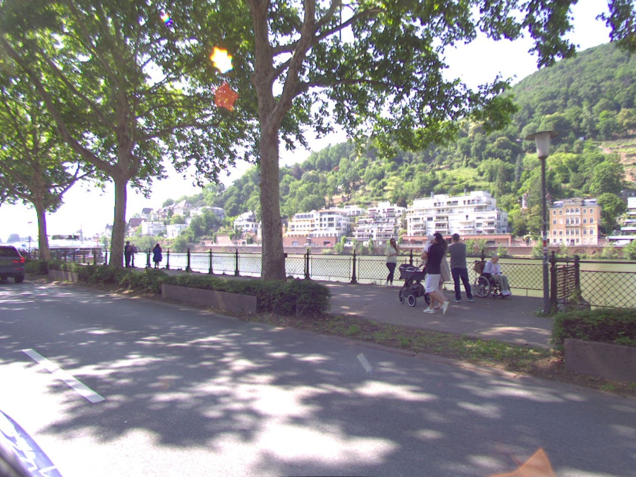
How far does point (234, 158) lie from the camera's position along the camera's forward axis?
74.5 feet

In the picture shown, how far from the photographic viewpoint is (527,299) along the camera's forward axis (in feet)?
33.4

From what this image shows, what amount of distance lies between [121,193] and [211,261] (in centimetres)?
549

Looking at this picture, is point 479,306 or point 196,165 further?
point 196,165

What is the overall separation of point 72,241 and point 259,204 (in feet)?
252

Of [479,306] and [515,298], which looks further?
[515,298]

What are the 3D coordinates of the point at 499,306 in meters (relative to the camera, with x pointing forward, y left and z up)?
(9.18, -4.26, -1.55)

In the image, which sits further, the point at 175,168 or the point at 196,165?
the point at 175,168

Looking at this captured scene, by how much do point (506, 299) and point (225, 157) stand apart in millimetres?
19214

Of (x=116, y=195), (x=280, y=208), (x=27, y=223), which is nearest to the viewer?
(x=280, y=208)

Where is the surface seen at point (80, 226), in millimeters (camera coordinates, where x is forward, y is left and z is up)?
(71890, 42139, 2089)

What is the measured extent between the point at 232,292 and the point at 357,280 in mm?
6913

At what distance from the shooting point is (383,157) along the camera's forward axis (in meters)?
18.5

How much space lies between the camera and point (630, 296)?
7461mm

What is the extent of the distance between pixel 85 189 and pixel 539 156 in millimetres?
37833

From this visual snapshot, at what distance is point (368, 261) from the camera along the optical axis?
15.0m

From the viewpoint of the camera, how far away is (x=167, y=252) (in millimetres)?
25377

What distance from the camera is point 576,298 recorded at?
815cm

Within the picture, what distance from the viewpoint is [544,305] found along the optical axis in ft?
30.2

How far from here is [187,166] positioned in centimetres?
2780

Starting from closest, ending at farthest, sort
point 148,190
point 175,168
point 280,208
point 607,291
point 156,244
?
point 607,291 < point 280,208 < point 156,244 < point 175,168 < point 148,190

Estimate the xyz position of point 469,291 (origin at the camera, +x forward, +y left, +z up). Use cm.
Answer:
(1009, -389, -132)

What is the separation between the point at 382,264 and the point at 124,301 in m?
8.50
